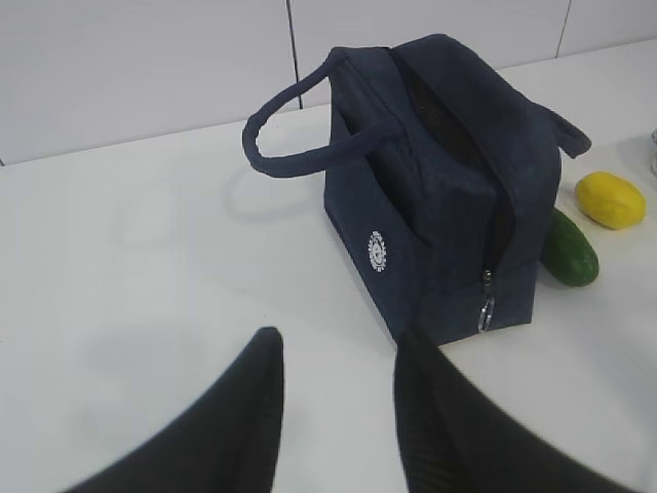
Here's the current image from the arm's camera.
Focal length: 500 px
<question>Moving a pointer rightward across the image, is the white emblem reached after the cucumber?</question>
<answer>no</answer>
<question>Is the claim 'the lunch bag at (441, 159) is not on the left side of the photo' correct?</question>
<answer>yes</answer>
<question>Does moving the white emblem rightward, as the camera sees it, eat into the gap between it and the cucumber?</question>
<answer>yes</answer>
